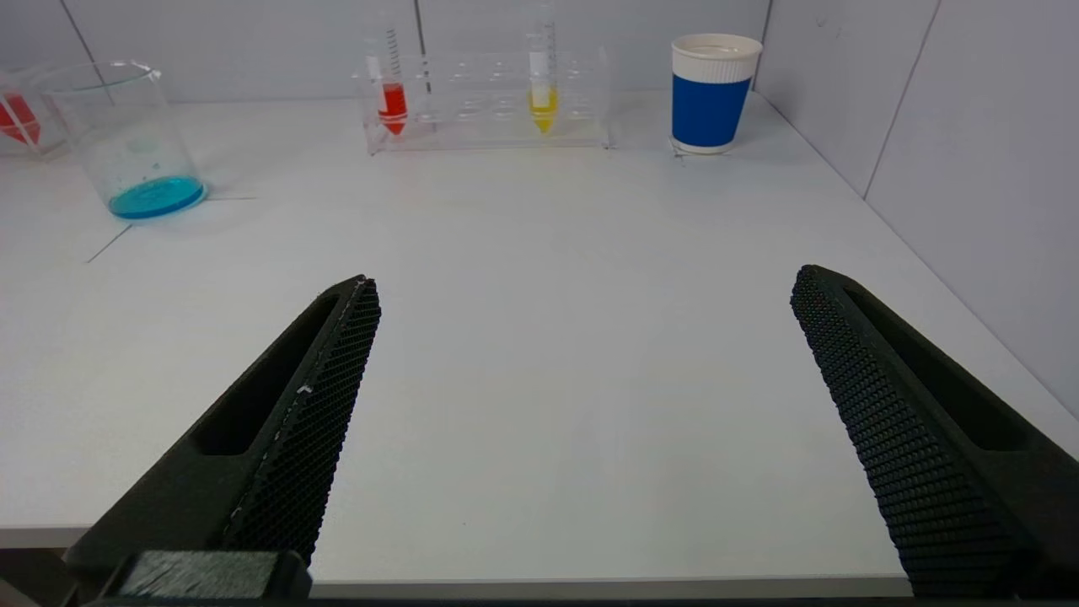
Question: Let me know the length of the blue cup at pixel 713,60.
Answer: about 10.9 centimetres

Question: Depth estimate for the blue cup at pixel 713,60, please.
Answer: about 45.5 centimetres

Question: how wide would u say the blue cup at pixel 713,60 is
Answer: about 6.4 centimetres

